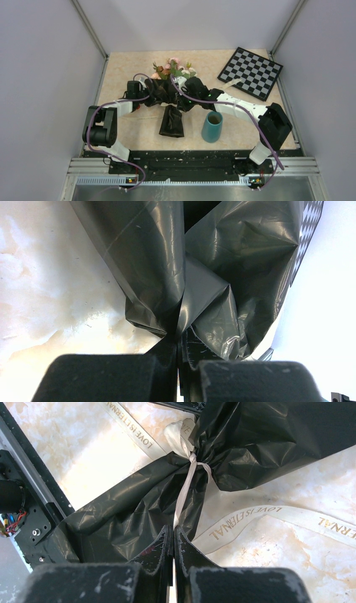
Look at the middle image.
Question: Say the depth of the bouquet located at (x=147, y=264).
Answer: Approx. 9.7 centimetres.

Question: how far is the bouquet located at (x=147, y=264) off the gripper centerline, left or right?
Answer: Left by 1.8 centimetres.

